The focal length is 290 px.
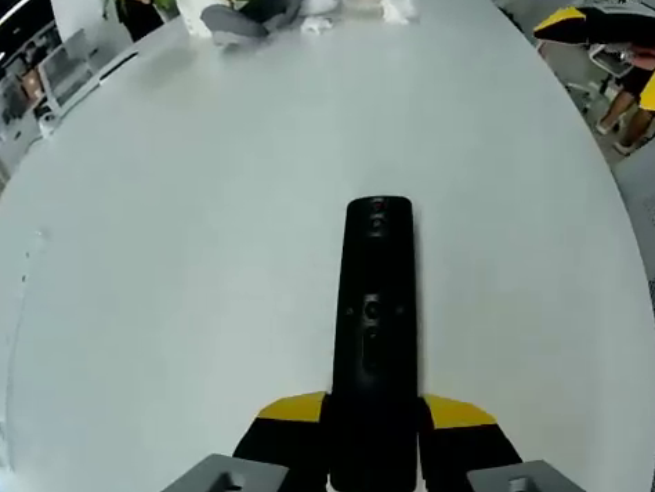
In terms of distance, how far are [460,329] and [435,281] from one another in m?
0.03

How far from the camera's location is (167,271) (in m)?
0.17

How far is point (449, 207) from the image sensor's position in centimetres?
16.9

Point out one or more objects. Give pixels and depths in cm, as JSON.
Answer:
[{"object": "white table", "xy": [172, 253], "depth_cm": 17.6}, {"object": "black remote control", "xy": [375, 336], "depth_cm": 11.3}]

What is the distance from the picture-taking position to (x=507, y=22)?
1.326 feet

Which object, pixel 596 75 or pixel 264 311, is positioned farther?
pixel 596 75

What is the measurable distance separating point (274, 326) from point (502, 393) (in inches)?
4.72

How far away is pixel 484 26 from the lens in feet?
1.21

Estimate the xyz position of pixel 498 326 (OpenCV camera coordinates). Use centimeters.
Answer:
(8.7, 4.2, 12.9)

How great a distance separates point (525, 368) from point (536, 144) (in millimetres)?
190

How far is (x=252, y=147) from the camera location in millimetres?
219

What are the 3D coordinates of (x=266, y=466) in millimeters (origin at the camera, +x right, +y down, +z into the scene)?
(-19, 57, 60)

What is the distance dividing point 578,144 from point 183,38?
2.457 ft

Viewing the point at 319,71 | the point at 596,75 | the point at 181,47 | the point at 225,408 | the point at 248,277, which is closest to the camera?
the point at 225,408

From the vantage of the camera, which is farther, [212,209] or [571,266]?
[212,209]

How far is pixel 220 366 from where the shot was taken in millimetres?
137

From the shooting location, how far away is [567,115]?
8.58 inches

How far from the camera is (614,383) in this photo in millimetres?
94
